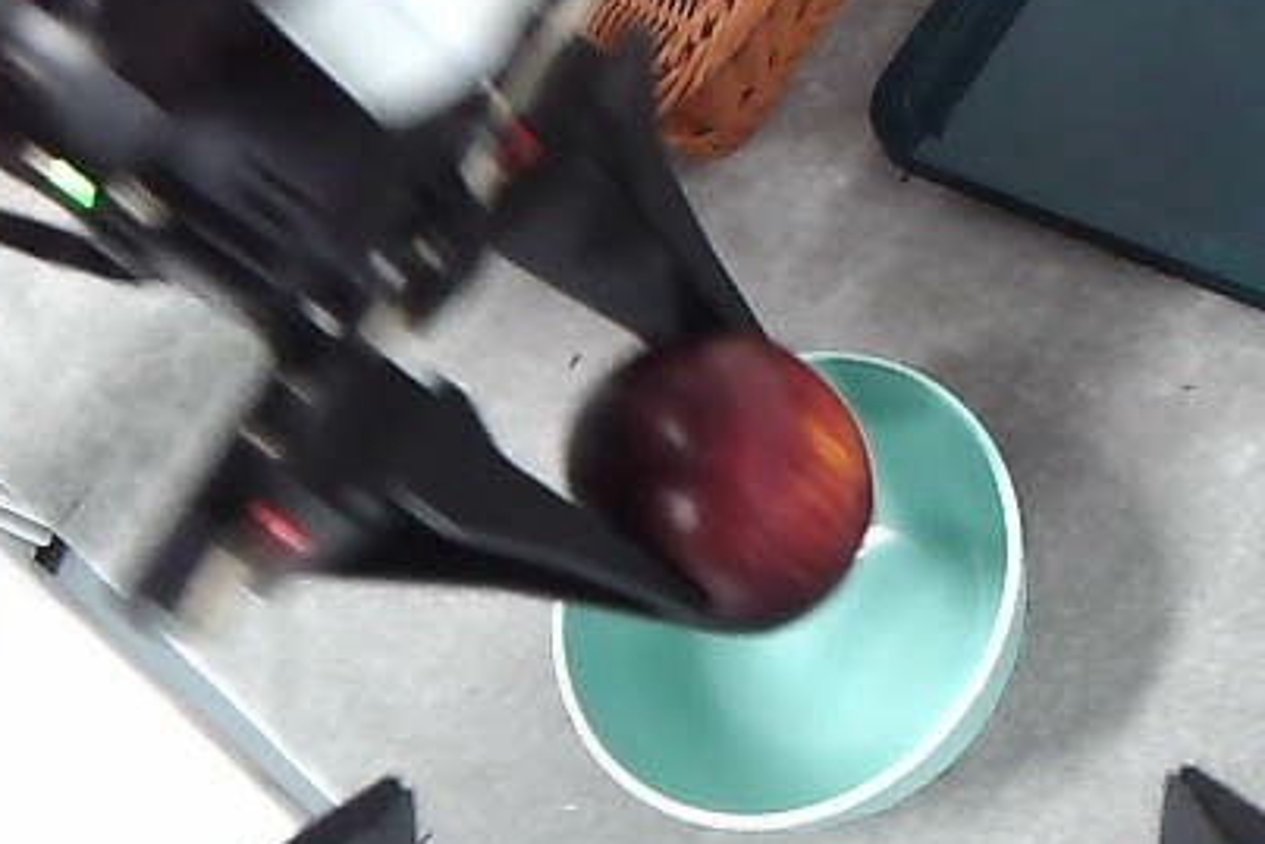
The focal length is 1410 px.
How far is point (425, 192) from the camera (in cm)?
22.2
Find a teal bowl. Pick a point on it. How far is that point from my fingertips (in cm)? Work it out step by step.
Where the fingertips would meet: pixel (799, 818), depth ≈ 12.3 cm
Teal bowl: pixel (814, 720), depth ≈ 36.5 cm
Forward = object depth − fingertip depth = 36.5 − 12.3 = 24.2 cm
Right of the fingertips ≈ 0.6 cm
Down from the fingertips ≈ 3.3 cm
Straight-line distance = √(forward² + right² + down²) = √(24.2² + 0.6² + 3.3²) = 24.4 cm
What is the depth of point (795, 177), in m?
0.46
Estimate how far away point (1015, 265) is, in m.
0.41
